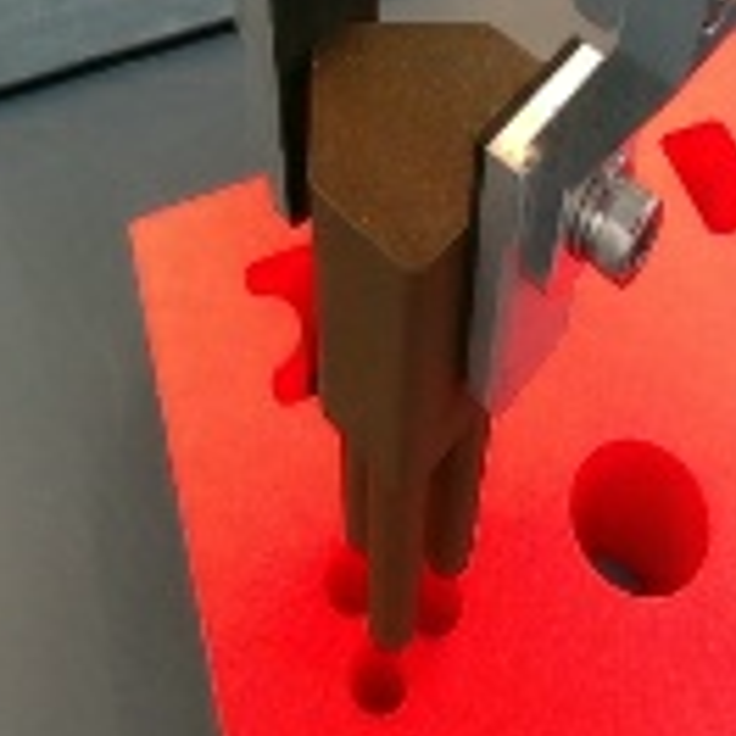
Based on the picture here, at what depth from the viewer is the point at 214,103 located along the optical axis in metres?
0.370

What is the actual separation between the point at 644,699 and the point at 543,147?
12.5cm

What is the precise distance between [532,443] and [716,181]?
0.376 ft

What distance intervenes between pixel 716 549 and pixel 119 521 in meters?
0.180

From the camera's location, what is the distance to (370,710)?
0.713 ft

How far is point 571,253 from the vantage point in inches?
4.97

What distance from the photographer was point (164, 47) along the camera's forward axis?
386 millimetres

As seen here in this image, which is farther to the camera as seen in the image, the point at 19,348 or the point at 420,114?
the point at 19,348

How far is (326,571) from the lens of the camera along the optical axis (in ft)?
0.711

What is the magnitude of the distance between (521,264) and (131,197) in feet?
0.836

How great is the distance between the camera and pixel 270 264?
0.873ft

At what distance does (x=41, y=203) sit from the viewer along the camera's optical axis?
34.5cm

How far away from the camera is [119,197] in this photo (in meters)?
0.346

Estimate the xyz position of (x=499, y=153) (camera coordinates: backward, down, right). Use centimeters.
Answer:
(-11.6, -2.1, 1.7)

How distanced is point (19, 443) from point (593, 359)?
0.190 metres

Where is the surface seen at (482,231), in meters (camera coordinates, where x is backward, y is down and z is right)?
(-0.123, -0.014, 0.016)

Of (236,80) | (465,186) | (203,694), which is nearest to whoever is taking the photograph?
(465,186)

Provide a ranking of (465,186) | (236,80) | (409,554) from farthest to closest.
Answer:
(236,80) → (409,554) → (465,186)

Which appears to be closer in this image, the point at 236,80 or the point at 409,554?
the point at 409,554

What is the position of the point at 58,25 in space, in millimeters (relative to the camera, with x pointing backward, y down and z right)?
(-372, -108, -130)

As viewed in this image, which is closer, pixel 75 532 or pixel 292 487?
pixel 292 487

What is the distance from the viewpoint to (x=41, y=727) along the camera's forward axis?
250 millimetres

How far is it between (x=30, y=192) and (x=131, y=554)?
13.5cm
